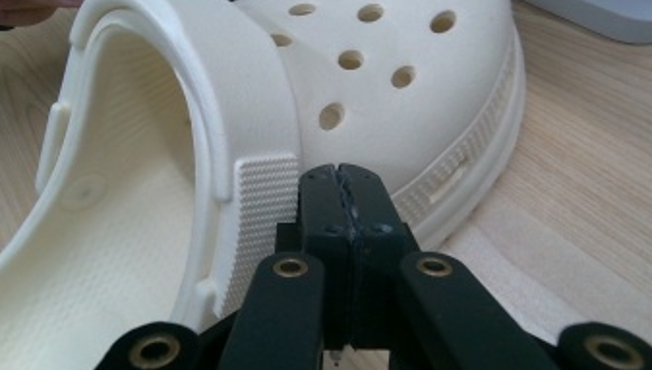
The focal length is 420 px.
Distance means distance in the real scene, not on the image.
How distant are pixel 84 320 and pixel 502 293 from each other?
5.86 inches

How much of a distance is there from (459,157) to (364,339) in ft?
0.228

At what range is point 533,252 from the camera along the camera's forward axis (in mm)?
153

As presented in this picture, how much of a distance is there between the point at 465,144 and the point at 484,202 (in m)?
0.045

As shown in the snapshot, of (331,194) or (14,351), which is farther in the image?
(14,351)

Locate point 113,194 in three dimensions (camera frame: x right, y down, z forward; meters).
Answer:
(-0.077, 0.004, 0.147)

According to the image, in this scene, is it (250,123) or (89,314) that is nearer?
(250,123)

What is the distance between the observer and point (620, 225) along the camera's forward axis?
15.2 centimetres

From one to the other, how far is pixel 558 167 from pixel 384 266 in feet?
0.389

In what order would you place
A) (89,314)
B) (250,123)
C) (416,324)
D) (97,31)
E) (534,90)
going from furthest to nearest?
(534,90) > (89,314) > (97,31) > (250,123) > (416,324)

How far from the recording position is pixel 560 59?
0.185m

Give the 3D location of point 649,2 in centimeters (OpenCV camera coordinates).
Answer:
(12.9, -7.3, 17.4)

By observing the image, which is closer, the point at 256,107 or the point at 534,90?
the point at 256,107

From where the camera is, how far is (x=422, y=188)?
12.3 centimetres

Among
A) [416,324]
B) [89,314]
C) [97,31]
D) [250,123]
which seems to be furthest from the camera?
[89,314]

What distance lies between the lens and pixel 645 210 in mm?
153

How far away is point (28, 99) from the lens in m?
0.245

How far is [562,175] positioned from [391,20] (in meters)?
0.089

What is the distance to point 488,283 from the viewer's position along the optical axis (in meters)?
0.152

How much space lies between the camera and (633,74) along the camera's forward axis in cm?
17.5

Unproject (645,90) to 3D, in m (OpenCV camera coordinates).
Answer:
(0.126, -0.038, 0.172)

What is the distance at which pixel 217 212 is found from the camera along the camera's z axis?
0.088 metres
